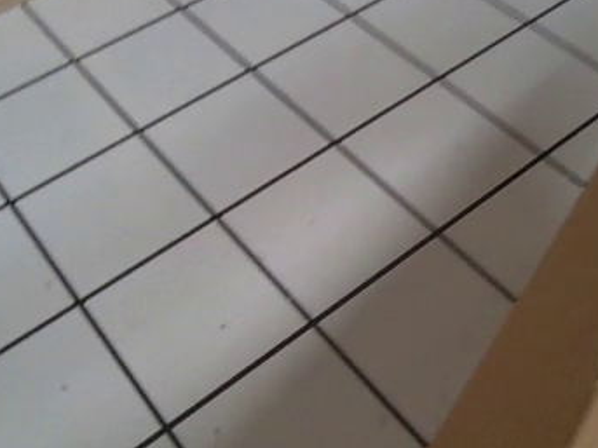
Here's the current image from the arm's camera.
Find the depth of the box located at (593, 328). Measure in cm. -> 21.8
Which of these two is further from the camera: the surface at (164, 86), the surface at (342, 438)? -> surface at (164, 86)
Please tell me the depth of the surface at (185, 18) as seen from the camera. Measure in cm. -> 57.1
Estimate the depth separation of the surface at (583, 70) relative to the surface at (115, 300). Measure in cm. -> 9.8
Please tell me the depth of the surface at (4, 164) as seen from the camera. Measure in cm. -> 48.4
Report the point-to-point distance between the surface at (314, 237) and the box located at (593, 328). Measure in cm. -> 23.3
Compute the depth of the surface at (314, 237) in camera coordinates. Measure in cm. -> 43.4
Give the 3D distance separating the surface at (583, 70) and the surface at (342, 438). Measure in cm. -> 33.3
